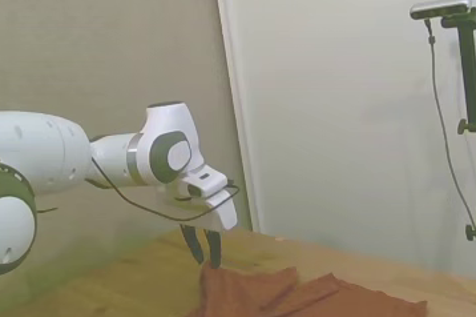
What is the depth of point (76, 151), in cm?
67.4
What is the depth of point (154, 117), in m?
0.929
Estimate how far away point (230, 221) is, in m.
0.987
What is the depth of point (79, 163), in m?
0.680
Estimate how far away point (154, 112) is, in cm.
93.7
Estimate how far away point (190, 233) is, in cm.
107.4
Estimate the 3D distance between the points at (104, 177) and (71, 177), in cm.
23.7
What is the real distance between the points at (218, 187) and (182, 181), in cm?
6.8
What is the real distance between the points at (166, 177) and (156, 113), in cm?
12.5
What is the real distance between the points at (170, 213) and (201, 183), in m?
0.149
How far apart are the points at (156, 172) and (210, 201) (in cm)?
13.3
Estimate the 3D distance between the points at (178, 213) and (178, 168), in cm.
18.3
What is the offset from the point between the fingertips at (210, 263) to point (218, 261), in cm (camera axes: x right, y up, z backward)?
1.9, 0.6, 1.8
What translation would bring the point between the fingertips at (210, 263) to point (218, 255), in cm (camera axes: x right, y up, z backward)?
1.9, 2.1, 2.4
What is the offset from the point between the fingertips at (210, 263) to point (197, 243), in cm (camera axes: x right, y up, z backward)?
-2.7, 4.3, 0.6
